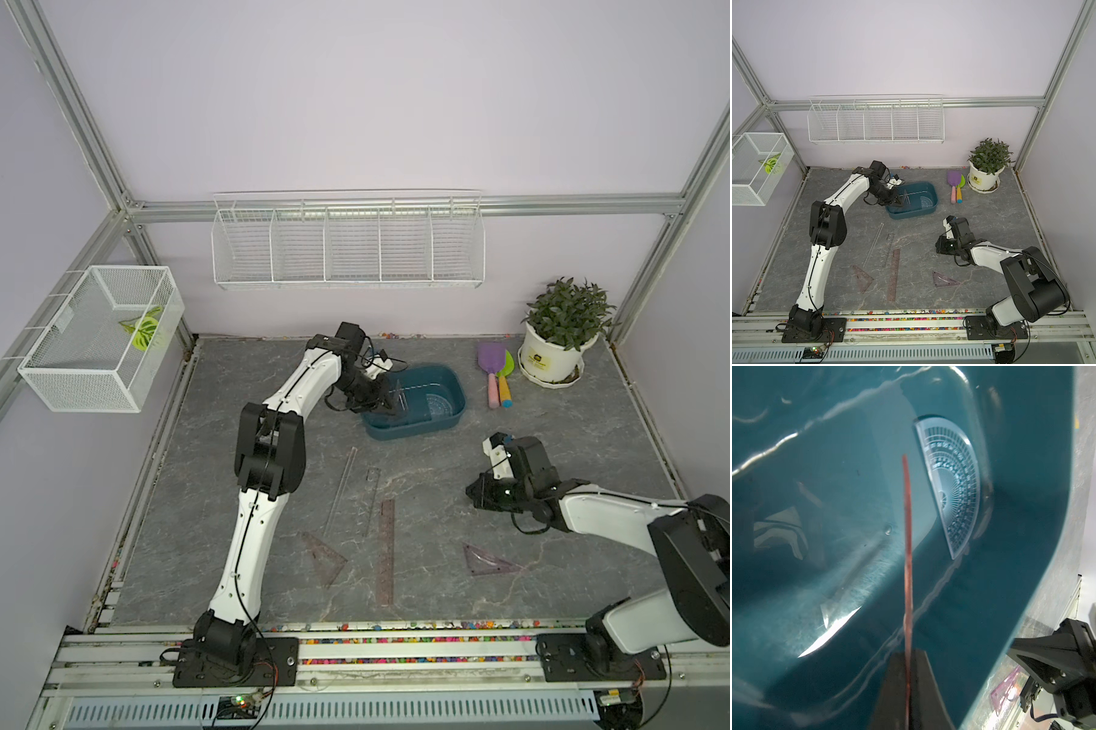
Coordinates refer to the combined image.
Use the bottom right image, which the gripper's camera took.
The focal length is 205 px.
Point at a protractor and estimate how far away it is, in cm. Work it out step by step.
Position in the image: (954, 485)
Opposite edges: (938, 416), (971, 534)
Apparent size = √((971 − 938)² + (534 − 416)²) = 123 px
Actual size ≈ 9.1 cm
Distance = focal length × actual size / apparent size = 205 × 9.1 / 123 = 15.2 cm
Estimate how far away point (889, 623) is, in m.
0.14
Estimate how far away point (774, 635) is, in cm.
9.9
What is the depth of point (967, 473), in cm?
16.0
